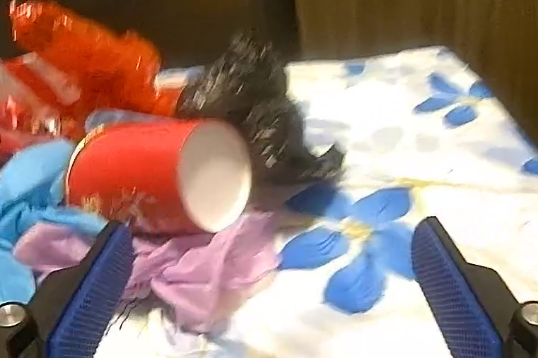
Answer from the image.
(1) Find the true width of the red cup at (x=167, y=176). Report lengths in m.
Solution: Roughly 0.053 m.
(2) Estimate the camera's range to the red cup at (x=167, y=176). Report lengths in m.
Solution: It's about 0.182 m away.
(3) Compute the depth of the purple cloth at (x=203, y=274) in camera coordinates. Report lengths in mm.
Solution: Its depth is about 178 mm.
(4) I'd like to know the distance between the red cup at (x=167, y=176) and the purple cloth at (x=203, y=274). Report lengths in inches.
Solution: approx 1.8 in
